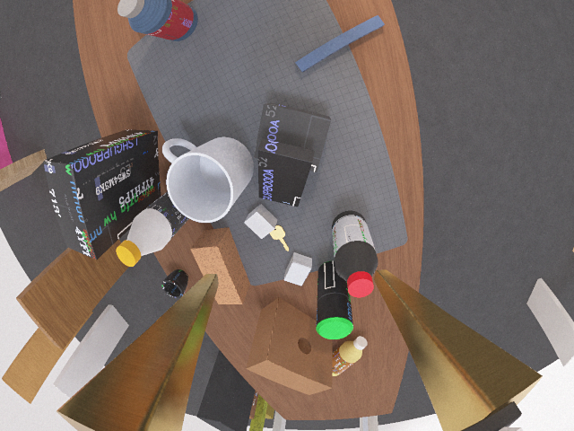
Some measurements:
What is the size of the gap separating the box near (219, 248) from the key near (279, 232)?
68 millimetres
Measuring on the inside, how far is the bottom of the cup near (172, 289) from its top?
42 millimetres
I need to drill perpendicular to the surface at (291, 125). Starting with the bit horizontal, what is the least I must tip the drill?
90 deg
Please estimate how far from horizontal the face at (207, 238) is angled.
90 deg
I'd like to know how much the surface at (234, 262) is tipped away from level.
90 deg
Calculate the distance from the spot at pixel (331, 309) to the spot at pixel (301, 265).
99 millimetres
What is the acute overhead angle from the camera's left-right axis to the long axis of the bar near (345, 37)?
35 deg
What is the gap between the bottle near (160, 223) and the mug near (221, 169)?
20 millimetres
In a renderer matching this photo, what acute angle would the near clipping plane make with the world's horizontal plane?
29 deg
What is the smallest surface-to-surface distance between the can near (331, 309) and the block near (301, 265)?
19 millimetres
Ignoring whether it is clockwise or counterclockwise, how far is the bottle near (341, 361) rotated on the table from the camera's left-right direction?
69 deg
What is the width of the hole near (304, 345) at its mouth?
36 millimetres
